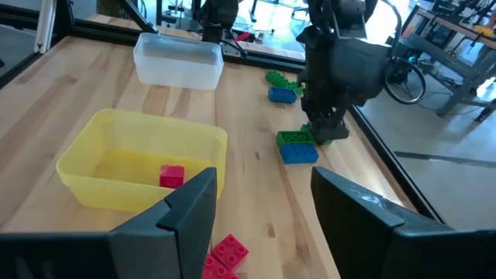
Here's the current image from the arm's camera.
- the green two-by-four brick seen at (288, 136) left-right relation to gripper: right
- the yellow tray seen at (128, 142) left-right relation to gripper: left
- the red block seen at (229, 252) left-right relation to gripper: left
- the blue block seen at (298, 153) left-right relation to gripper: right
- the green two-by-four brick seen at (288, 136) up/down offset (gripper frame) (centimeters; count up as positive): -11.0
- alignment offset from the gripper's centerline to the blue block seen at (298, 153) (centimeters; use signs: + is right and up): 8.1, -12.8
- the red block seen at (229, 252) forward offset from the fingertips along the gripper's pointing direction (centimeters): 13.2
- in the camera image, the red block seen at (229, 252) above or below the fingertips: below
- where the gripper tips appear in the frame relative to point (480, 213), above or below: above
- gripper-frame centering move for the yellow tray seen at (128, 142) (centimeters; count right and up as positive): -19.2, -8.7
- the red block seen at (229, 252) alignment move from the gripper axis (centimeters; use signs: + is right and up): -3.0, -17.0
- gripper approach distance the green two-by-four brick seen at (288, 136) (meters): 0.355
